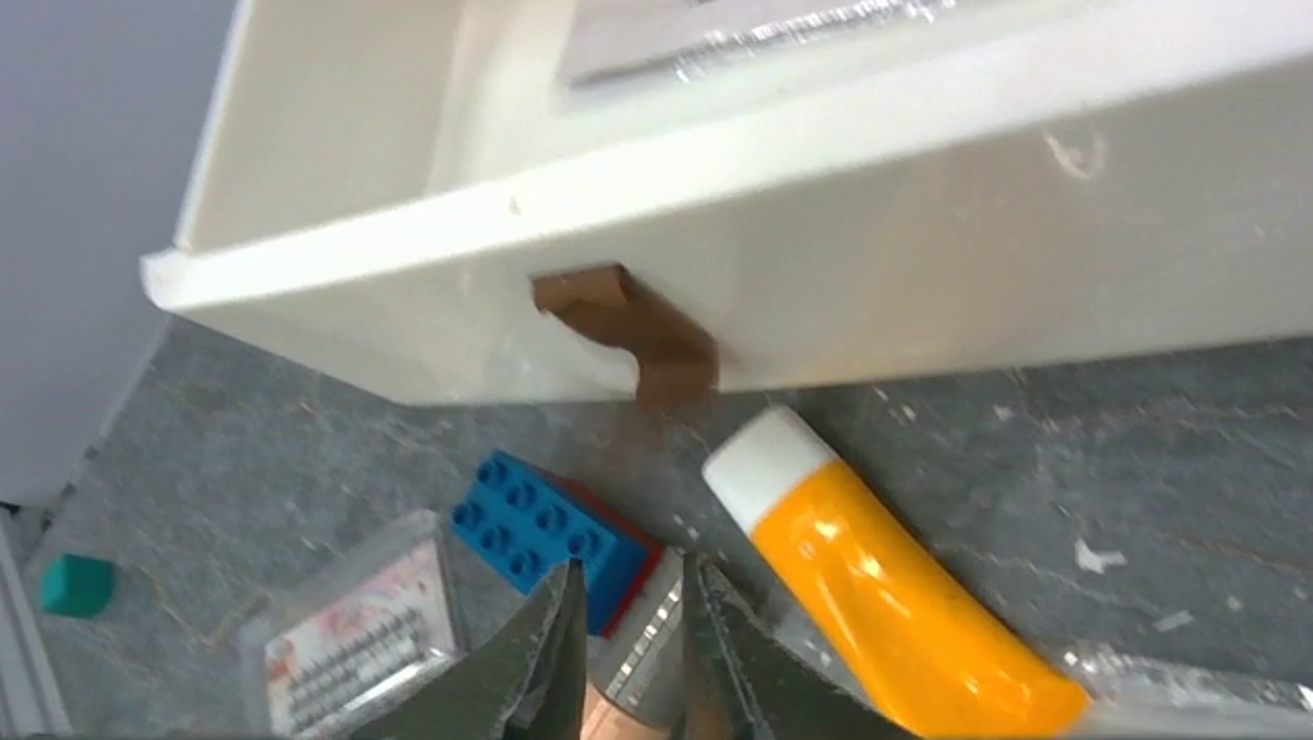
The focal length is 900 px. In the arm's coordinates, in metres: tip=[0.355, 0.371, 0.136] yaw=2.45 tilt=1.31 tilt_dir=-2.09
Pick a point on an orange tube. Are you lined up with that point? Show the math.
Orange tube: pixel (947, 672)
Spot straight below the gripper: (873, 680)
Gap right in the picture ≈ 0.023 m
Gap up in the picture ≈ -0.001 m
Picture right, in the arm's axes = (cos(yaw), sin(yaw)) = (cos(2.45), sin(2.45)) = (-0.770, 0.638)
Picture up, in the arm's axes = (-sin(yaw), cos(yaw)) = (-0.638, -0.770)
Move = gap right × picture right + gap up × picture up = 0.023 × (-0.770, 0.638) + (-0.001) × (-0.638, -0.770) = (-0.017, 0.015) m
Target = tip + move = (0.355, 0.371) + (-0.017, 0.015) = (0.338, 0.386) m
Distance to move = √((-0.017)² + 0.015²) = 0.023 m
Lined up (within 0.02 m)? 0.023 ≥ 0.02, so no
